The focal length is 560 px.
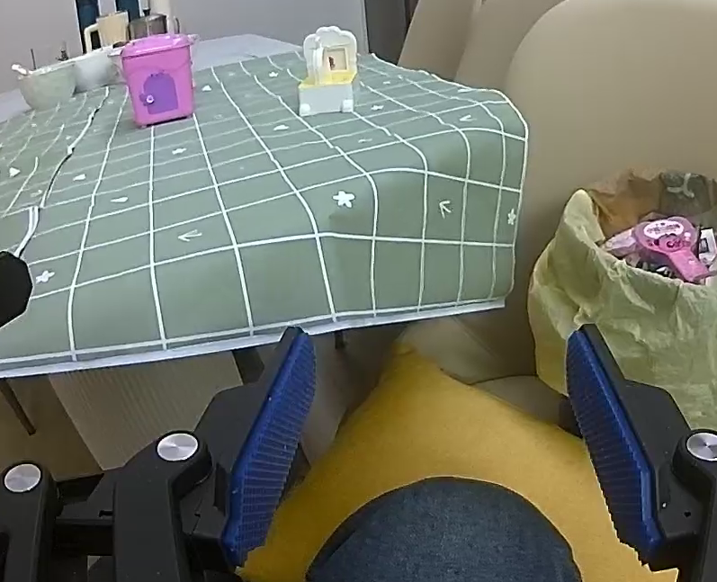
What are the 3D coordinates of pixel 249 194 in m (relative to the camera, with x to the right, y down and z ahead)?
(-0.074, -0.063, 0.366)

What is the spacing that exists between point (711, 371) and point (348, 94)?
40.5 cm

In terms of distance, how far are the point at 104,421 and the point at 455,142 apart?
0.761 m

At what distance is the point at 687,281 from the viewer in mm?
333

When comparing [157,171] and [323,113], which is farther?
[323,113]

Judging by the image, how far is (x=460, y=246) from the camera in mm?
429

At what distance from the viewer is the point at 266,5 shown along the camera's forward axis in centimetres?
213.8

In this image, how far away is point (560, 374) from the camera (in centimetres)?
39.9

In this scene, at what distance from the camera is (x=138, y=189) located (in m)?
0.404

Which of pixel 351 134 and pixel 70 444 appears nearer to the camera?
pixel 351 134

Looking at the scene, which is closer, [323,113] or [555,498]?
[555,498]

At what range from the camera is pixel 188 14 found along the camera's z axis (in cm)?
204.1

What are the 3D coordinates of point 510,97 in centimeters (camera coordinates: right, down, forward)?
(15.6, -19.9, 53.6)

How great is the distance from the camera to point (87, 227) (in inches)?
13.91

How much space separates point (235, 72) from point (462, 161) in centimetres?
53.4

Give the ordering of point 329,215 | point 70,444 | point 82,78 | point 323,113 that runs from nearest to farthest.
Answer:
1. point 329,215
2. point 323,113
3. point 82,78
4. point 70,444

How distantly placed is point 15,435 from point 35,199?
1.131 m

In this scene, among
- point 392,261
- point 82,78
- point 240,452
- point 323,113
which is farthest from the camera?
point 82,78

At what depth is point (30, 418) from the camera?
50.39 inches

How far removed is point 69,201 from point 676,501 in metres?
0.444

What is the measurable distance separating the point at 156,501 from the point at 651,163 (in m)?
0.519

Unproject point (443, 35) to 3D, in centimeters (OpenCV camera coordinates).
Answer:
(22.6, -71.2, 142.7)

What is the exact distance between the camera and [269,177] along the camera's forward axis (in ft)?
1.266
